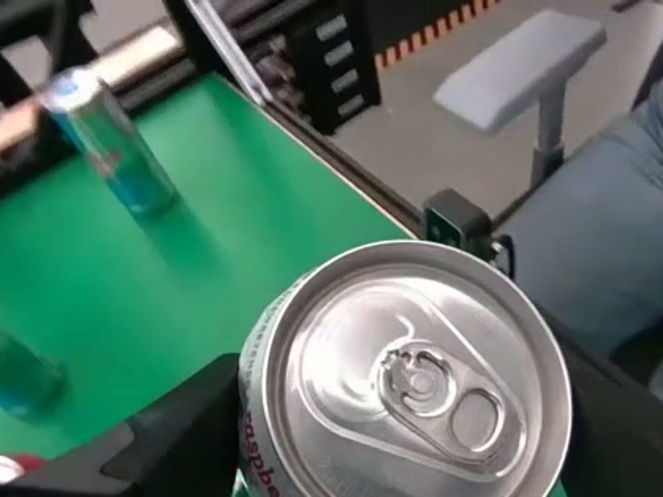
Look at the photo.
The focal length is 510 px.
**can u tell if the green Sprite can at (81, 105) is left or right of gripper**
Should be left.

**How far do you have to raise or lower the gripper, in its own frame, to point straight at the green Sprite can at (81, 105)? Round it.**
The gripper should go 0.06 m up.

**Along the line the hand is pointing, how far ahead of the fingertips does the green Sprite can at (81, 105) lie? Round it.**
About 0.34 m.

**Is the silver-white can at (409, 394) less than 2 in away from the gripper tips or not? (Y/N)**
Y

